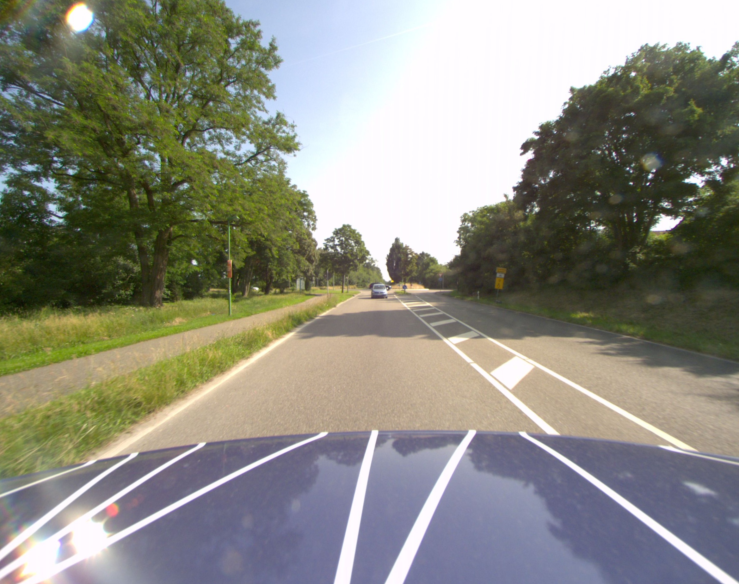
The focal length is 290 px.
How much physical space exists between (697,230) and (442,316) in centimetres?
1094

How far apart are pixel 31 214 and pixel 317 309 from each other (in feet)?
64.0

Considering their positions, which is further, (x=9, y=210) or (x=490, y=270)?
(x=490, y=270)

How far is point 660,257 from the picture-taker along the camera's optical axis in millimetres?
13283

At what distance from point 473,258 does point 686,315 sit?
2493 cm

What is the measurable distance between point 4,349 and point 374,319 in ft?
35.5

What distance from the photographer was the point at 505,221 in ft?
92.0

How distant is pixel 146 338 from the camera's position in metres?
9.46

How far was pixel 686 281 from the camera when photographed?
12026mm

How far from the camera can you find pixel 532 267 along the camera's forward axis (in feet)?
82.4

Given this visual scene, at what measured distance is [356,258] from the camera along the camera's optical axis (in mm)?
44424

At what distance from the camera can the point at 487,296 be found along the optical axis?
3295 centimetres

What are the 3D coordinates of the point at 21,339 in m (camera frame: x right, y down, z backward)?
(-8.39, 1.14, -7.15)

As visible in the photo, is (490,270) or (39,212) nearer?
(39,212)

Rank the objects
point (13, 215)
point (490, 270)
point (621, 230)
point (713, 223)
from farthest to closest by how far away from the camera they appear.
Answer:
1. point (490, 270)
2. point (13, 215)
3. point (621, 230)
4. point (713, 223)

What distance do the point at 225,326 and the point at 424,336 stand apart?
28.2 feet

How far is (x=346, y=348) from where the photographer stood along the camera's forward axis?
7.68m

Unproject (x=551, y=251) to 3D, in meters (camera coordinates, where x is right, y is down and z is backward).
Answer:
(15.15, -3.39, -23.51)

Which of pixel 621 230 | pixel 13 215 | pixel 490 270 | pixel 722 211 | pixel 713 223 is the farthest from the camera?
pixel 490 270

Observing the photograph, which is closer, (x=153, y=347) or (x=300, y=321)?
(x=153, y=347)

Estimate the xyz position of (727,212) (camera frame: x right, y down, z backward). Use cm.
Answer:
(1313, -292, -1021)

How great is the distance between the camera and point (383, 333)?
968 cm

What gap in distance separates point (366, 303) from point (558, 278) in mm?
15180
